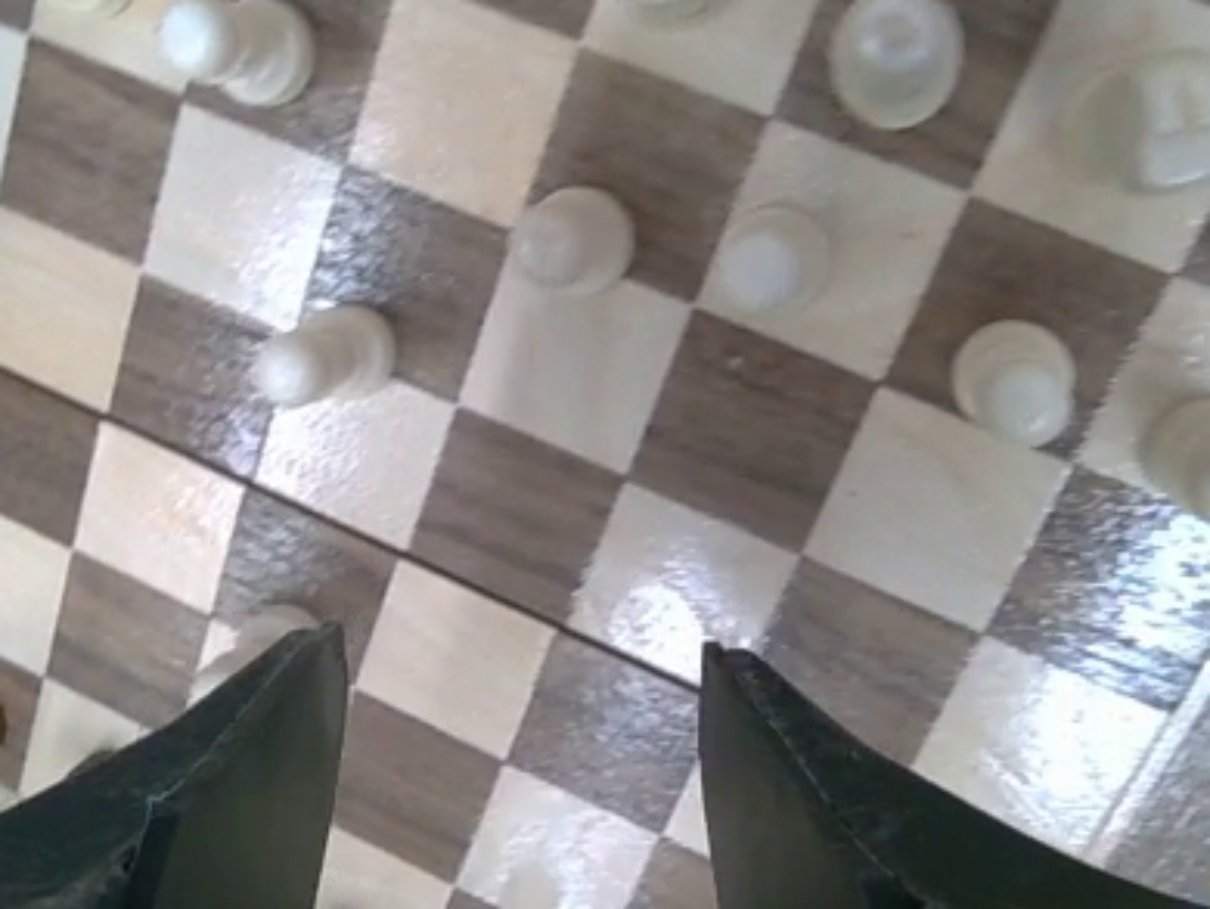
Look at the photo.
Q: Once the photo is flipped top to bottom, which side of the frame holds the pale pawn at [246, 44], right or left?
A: left
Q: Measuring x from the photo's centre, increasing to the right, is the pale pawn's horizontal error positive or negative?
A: negative
